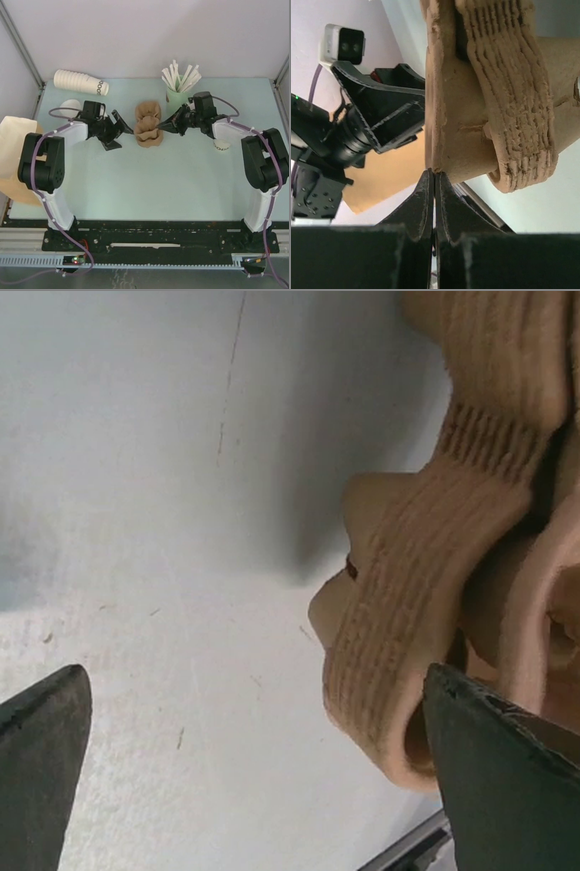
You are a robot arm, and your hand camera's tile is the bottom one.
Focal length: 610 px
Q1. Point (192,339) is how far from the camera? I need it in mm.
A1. About 149 millimetres

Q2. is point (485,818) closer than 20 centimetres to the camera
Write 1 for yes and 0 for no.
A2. 1

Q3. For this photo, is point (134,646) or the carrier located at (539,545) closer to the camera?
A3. The carrier located at (539,545)

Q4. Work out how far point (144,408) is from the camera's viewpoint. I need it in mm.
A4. About 148 millimetres

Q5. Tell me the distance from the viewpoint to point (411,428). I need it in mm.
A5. About 239 millimetres

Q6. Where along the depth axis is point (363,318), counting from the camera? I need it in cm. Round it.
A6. About 19 centimetres

